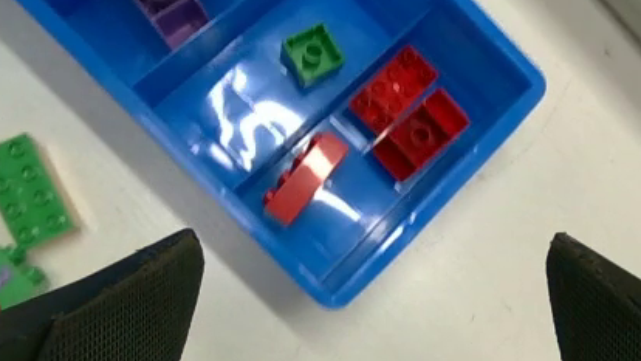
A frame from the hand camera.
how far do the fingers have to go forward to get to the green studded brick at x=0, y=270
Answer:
approximately 86 mm
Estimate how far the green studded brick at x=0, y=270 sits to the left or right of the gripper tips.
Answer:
left: 213 mm
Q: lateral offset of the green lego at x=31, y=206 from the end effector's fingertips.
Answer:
left: 210 mm
